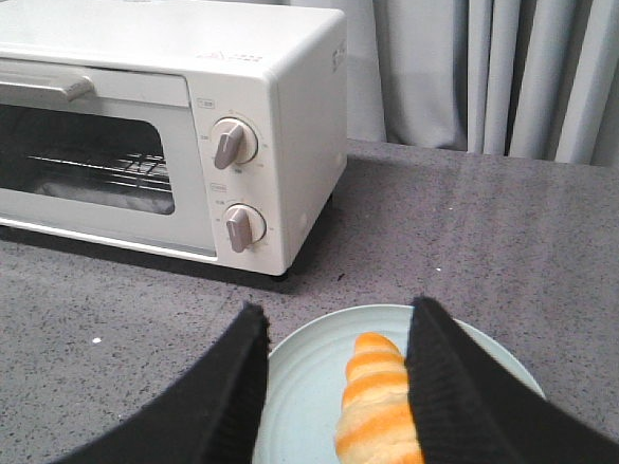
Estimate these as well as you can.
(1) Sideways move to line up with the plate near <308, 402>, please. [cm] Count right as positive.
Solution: -2.2
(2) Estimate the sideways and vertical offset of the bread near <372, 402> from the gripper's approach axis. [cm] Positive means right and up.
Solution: 2.0, -15.8
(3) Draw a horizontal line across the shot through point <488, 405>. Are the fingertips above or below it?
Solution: above
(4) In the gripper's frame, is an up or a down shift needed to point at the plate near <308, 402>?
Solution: down
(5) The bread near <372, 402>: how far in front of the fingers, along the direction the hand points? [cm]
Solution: 15.6
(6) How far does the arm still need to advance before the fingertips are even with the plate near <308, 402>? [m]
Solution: 0.192
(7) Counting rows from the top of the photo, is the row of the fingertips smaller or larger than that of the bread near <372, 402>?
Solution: smaller
